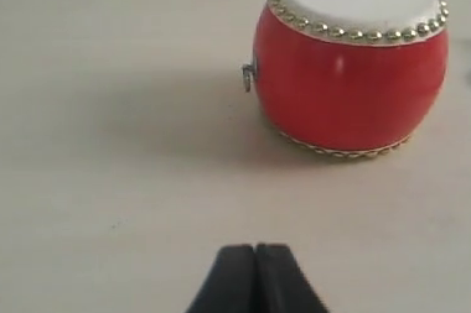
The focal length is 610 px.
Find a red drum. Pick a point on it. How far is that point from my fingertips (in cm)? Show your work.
Where the fingertips would meet: at (256, 289), depth ≈ 12.0 cm
Red drum: at (347, 68), depth ≈ 38.3 cm
Ahead = object depth - fingertip depth = 38.3 - 12.0 = 26.3 cm
Right of the fingertips ≈ 6.1 cm
Down from the fingertips ≈ -6.9 cm
Straight-line distance = sqrt(ahead^2 + right^2 + down^2) = sqrt(26.3^2 + 6.1^2 + (-6.9)^2) = 27.9 cm
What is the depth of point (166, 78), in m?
0.519
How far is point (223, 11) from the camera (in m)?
0.638
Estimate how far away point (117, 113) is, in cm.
47.2
